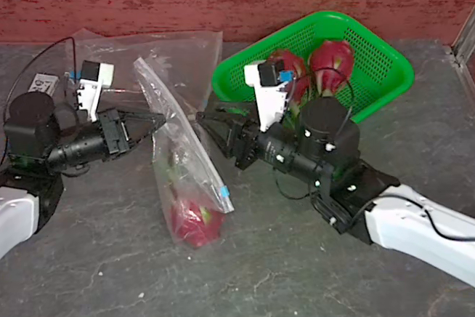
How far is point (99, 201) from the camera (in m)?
0.98
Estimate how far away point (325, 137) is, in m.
0.61
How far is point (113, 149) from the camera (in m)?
0.72
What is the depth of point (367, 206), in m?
0.60
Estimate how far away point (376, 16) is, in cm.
119.0
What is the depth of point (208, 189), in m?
0.76
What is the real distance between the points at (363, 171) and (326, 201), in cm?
6.5
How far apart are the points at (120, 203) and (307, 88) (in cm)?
45.0
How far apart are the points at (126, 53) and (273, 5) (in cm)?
35.0
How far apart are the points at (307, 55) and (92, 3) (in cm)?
48.8
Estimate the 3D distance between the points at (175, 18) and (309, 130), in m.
0.65
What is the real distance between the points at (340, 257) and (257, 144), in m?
0.35
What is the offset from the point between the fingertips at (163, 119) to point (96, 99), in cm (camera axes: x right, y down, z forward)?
-9.3, -3.0, -3.7
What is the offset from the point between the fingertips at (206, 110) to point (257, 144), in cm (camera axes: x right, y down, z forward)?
6.6, 4.3, -7.3
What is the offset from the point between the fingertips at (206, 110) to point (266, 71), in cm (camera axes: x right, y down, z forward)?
7.5, -5.4, -9.7
